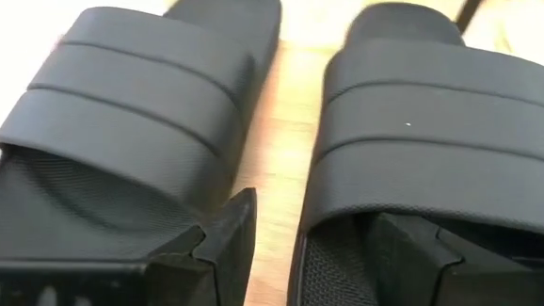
The surface at 34,139 appears at a camera distance of 9.7 cm.
Checking the surface at 248,233 against the surface at 445,55, the one with less depth is the surface at 248,233.
The depth of the surface at 214,220 is 7.7 cm.
The 3D distance between the surface at 248,233 and the surface at 34,139 comes to 7.5 cm.
